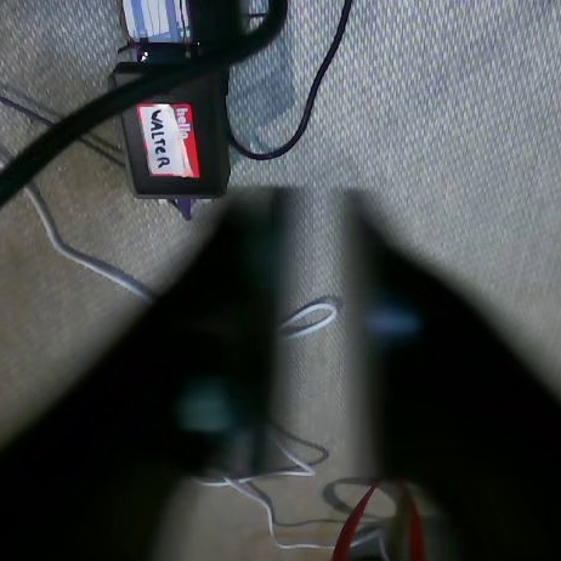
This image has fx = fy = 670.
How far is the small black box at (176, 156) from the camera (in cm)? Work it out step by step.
Physical size ≈ 10.0 cm
Edge pixels: (173, 91), (178, 197)
Size in the image = √((178 − 173)² + (197 − 91)²) = 106 px
Depth = focal length × physical size ÷ size in the image = 670 × 10.0 ÷ 106 = 63.2 cm
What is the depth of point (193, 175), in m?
0.636
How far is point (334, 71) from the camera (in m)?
0.660
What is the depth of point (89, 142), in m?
0.713
